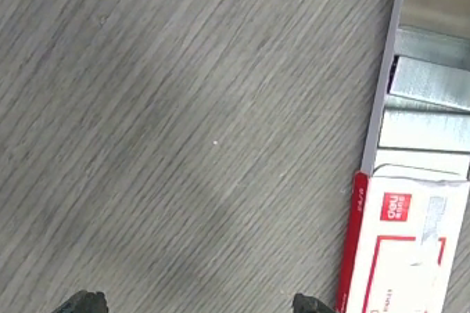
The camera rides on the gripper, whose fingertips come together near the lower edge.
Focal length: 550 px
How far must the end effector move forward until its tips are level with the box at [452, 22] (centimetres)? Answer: 8.1cm
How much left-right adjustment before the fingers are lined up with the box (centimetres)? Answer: 8.2cm to the right
